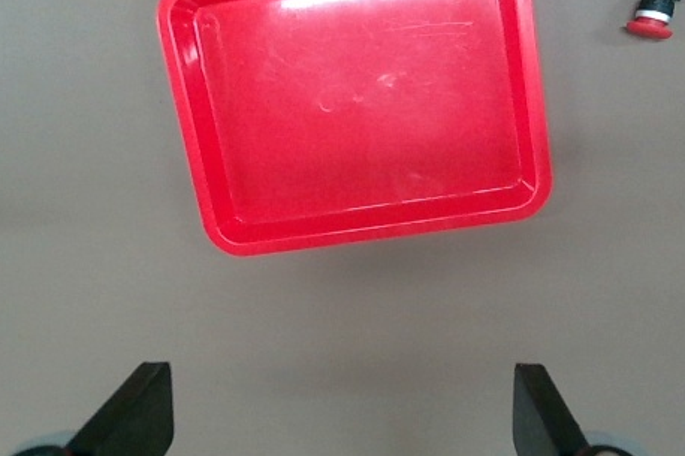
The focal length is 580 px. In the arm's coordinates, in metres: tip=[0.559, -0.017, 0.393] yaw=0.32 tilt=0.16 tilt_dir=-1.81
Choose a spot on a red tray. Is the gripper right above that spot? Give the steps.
Red tray: at (355, 226)
Going straight down, the gripper lands at: (406, 128)
Offset right in the picture ≈ -0.050 m
Offset up in the picture ≈ -0.091 m
Picture right, in the arm's axes = (cos(yaw), sin(yaw)) = (cos(0.32), sin(0.32)) = (0.949, 0.315)
Picture up, in the arm's axes = (-sin(yaw), cos(yaw)) = (-0.315, 0.949)
Move = offset right * picture right + offset up * picture up = -0.050 * (0.949, 0.315) + (-0.091) * (-0.315, 0.949) = (-0.019, -0.102) m
Target = tip + move = (0.559, -0.017) + (-0.019, -0.102) = (0.540, -0.119) m
Distance to move = sqrt((-0.019)^2 + (-0.102)^2) = 0.104 m
Lined up (within 0.02 m)? 0.104 >= 0.02, so no
